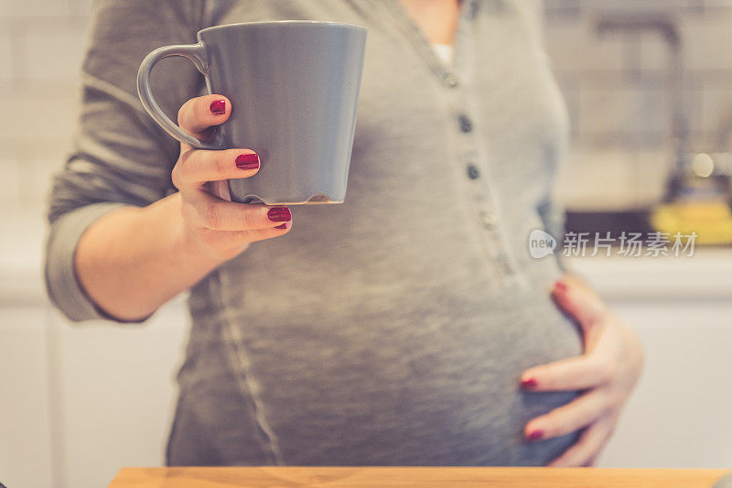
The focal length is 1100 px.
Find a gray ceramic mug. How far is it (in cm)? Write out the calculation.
Position in the image: (278, 103)
Edges: (199, 31), (348, 167)
Size in pixels = √((348 − 199)² + (167 − 31)²) = 202 px
Actual size ≈ 10.3 cm
Distance = focal length × actual size ÷ size in pixels = 1100 × 10.3 ÷ 202 = 56.1 cm
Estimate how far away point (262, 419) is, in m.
0.833
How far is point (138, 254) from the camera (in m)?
0.725
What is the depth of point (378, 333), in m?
0.806
